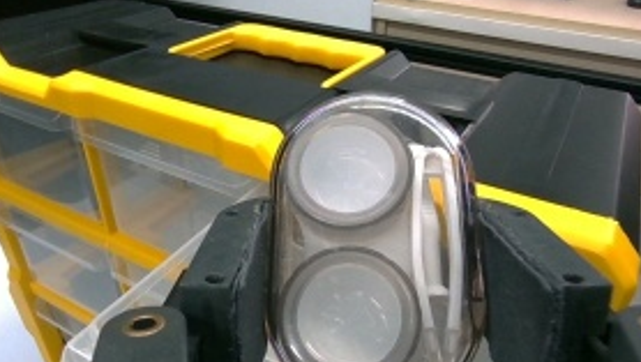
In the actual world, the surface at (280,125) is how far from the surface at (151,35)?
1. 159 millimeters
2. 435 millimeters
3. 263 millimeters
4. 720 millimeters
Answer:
1. 159 millimeters
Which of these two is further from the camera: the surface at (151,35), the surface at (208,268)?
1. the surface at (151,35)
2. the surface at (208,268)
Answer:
1. the surface at (151,35)
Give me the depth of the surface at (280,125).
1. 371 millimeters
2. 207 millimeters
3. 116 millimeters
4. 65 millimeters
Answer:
2. 207 millimeters
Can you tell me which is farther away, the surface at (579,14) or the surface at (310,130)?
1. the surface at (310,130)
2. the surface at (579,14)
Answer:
2. the surface at (579,14)
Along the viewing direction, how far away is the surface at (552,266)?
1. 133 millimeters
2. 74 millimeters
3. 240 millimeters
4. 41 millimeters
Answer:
2. 74 millimeters
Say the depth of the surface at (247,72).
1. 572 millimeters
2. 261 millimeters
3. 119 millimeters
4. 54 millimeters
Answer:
2. 261 millimeters
